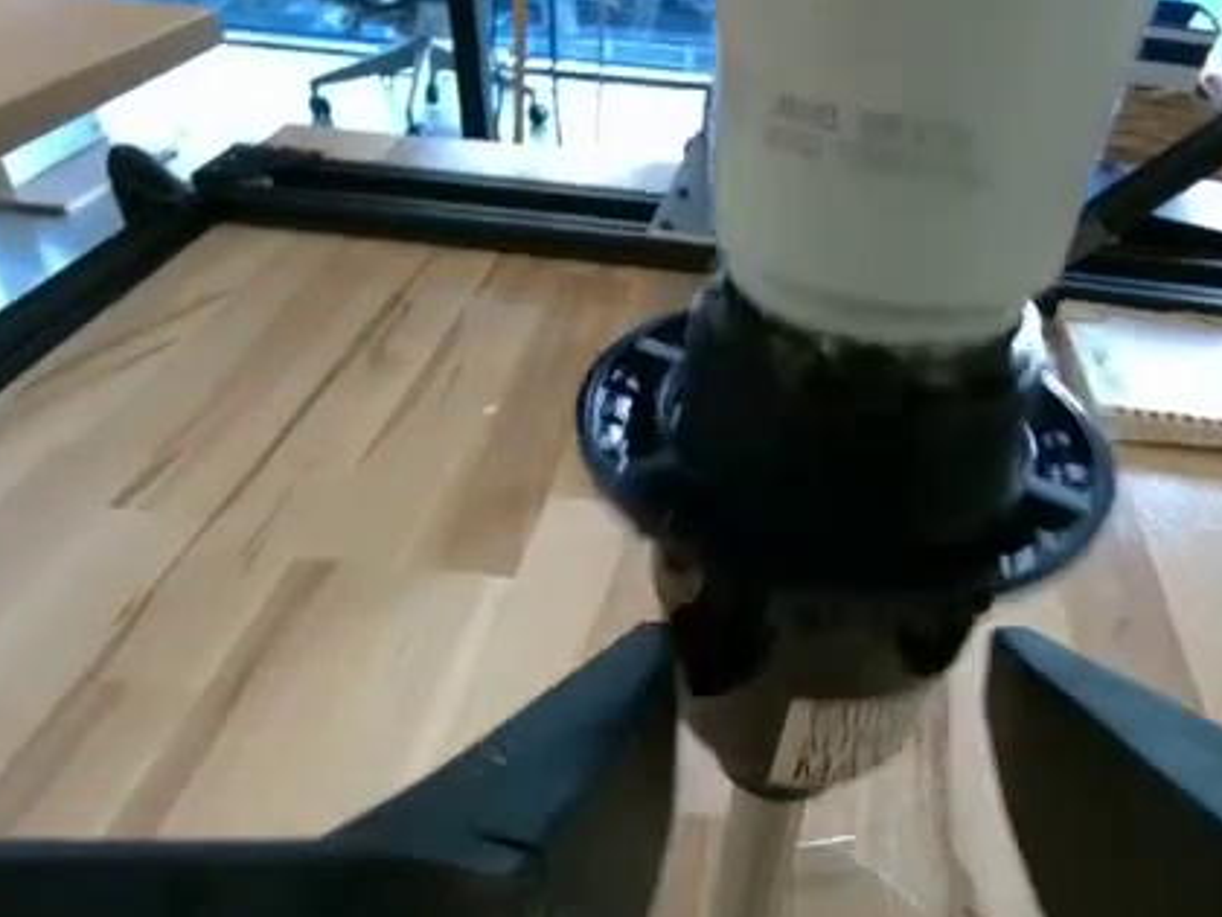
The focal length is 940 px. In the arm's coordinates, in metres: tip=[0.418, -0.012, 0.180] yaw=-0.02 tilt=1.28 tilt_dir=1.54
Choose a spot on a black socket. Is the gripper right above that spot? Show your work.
Black socket: at (848, 528)
Where the gripper would land: (810, 669)
Error right in the picture: about -0.002 m
Error up in the picture: about -0.012 m, after correcting for the viewing angle (in raw pixels, the point is above the landing spot)
Picture right, in the arm's axes = (cos(yaw), sin(yaw)) = (cos(-0.02), sin(-0.02)) = (1.000, -0.020)
Picture up, in the arm's axes = (-sin(yaw), cos(yaw)) = (0.020, 1.000)
Move = error right * picture right + error up * picture up = -0.002 * (1.000, -0.020) + (-0.012) * (0.020, 1.000) = (-0.002, -0.012) m
Target = tip + move = (0.418, -0.012) + (-0.002, -0.012) = (0.416, -0.024) m
Length of the move = sqrt((-0.002)^2 + (-0.012)^2) = 0.012 m
Lined up (within 0.02 m)? 0.012 < 0.02, so yes
